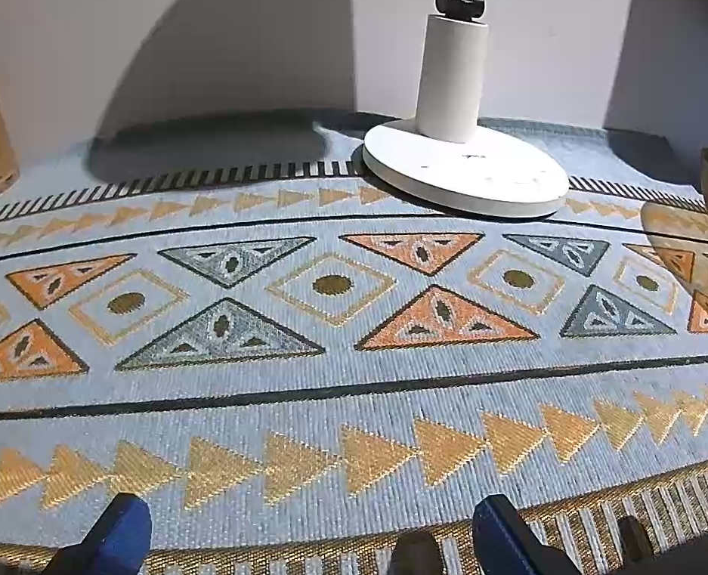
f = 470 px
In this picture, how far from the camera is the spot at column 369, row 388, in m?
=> 0.170
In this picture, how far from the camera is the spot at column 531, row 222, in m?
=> 0.289
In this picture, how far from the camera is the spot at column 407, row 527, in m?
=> 0.126
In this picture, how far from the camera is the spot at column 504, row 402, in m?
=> 0.169
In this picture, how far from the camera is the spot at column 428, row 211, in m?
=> 0.285
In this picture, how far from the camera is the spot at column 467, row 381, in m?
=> 0.176
